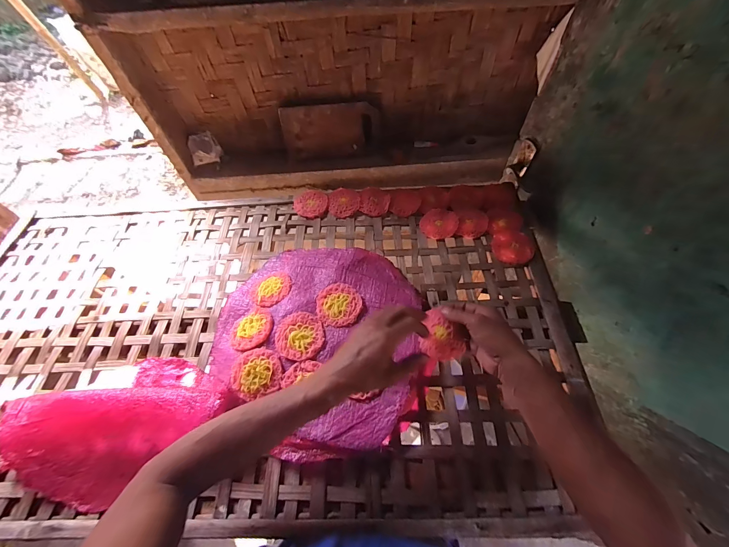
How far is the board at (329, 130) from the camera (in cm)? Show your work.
Edge pixels: (282, 133), (381, 125)
Physical size ≈ 30.0 cm
Apparent size = sqrt((381 - 282)^2 + (133 - 125)^2) = 99 px
Focal length ≈ 310 px
Distance = focal length * physical size / apparent size = 310 * 30.0 / 99 = 93.9 cm
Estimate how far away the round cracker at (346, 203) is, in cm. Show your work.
Edge pixels: (328, 203), (359, 203)
Physical size ≈ 7.3 cm
Apparent size = 359 - 328 = 31 px
Distance = focal length * physical size / apparent size = 310 * 7.3 / 31 = 73.0 cm
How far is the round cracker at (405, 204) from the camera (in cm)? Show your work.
Edge pixels: (389, 203), (421, 203)
Physical size ≈ 7.3 cm
Apparent size = 421 - 389 = 32 px
Distance = focal length * physical size / apparent size = 310 * 7.3 / 32 = 70.7 cm
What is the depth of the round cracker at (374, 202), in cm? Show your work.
Edge pixels: (359, 202), (390, 202)
Physical size ≈ 7.0 cm
Apparent size = 390 - 359 = 31 px
Distance = focal length * physical size / apparent size = 310 * 7.0 / 31 = 70.0 cm
